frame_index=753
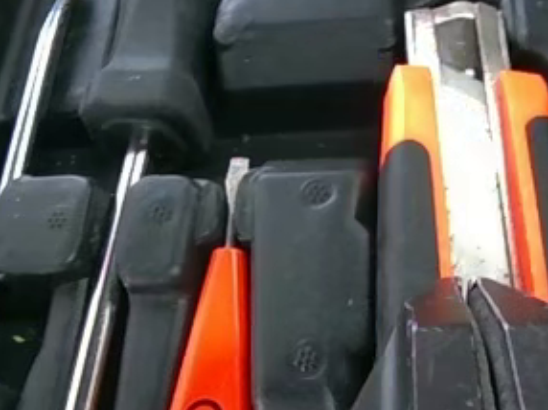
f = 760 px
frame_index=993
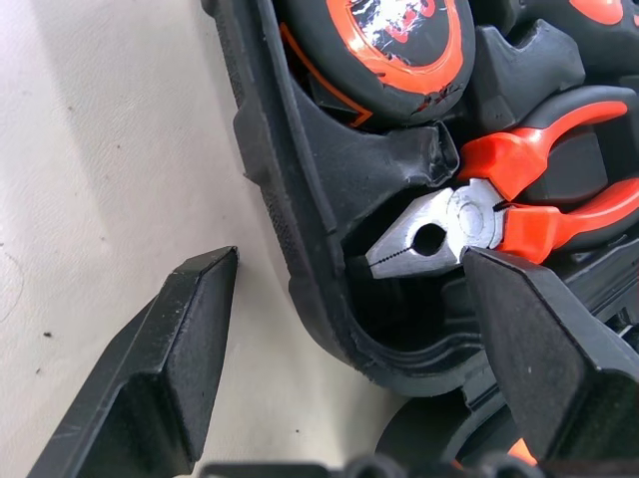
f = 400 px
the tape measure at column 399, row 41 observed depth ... 9.3 centimeters
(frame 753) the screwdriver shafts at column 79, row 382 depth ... 12.7 centimeters
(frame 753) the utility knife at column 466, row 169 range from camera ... 12.3 centimeters
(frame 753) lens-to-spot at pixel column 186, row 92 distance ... 15.1 centimeters
